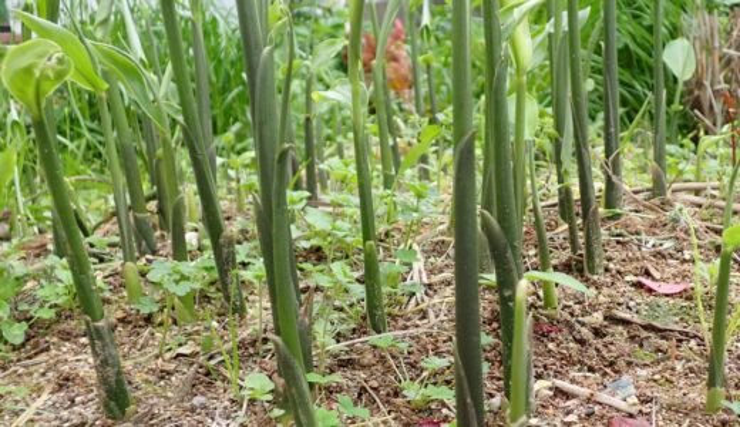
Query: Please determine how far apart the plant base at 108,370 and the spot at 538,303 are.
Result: 35.5 cm
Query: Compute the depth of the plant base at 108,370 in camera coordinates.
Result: 97.6 cm
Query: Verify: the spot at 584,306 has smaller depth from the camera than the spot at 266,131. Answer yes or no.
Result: No
